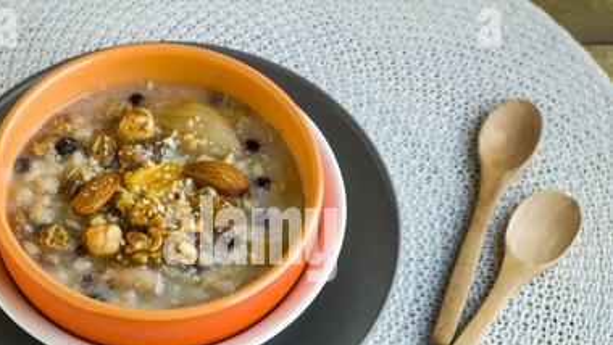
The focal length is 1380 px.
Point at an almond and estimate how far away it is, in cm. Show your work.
Position in the image: (218, 178)
Endpoints: (184, 168), (249, 187)
Size in the image = √((249 - 184)² + (187 - 168)²) = 68 px
Actual size ≈ 2.5 cm
Distance = focal length · actual size / size in the image = 1380 · 2.5 / 68 = 50.7 cm
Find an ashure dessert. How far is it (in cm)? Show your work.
Position in the image: (155, 195)
Endpoints: (10, 202), (300, 189)
Size in the image = √((300 - 10)² + (202 - 189)²) = 290 px
Actual size ≈ 10.7 cm
Distance = focal length · actual size / size in the image = 1380 · 10.7 / 290 = 50.9 cm
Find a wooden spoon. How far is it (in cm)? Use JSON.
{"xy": [496, 179], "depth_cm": 58.2}
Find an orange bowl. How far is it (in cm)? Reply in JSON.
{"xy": [131, 318], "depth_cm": 47.9}
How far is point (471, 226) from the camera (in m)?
0.57
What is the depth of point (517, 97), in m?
0.61
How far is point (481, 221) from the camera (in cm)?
57.1
